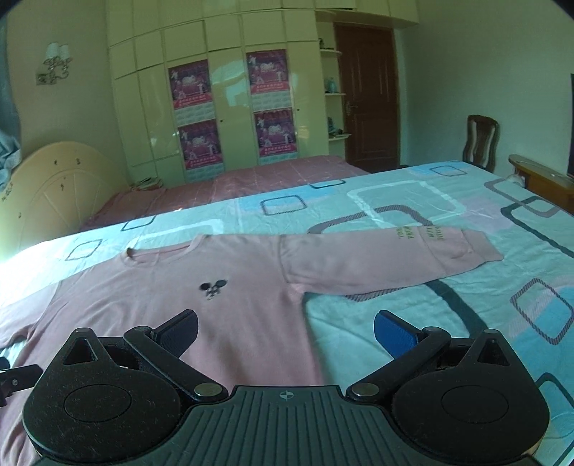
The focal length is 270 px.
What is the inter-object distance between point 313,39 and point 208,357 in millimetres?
2772

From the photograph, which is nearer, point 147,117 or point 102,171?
point 102,171

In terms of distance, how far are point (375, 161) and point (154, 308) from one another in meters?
3.422

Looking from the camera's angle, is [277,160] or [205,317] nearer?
[205,317]

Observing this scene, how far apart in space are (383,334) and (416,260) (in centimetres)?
33.5

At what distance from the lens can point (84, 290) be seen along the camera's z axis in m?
0.432

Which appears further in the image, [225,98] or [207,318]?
[225,98]

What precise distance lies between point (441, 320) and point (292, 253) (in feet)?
0.884

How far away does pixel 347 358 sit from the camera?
0.903ft

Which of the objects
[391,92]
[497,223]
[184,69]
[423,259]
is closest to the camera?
[423,259]

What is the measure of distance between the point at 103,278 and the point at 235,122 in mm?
2240

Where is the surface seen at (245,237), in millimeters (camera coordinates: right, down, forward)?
(-85, -20, 538)

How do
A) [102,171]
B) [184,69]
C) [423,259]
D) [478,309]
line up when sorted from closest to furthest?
[478,309] < [423,259] < [102,171] < [184,69]

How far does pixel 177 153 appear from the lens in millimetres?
2340

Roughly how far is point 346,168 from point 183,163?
1605 millimetres

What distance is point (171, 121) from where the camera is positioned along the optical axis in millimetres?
2174

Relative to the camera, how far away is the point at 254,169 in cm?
201.5

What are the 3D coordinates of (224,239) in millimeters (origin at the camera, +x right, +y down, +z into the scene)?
(-130, -18, 542)

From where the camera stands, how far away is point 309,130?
2499 millimetres

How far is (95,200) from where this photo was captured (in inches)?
62.32

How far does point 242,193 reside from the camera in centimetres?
150.7

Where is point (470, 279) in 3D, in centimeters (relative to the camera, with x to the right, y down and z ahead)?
(28.3, 4.9, 34.3)

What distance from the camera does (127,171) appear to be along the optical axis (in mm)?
2261
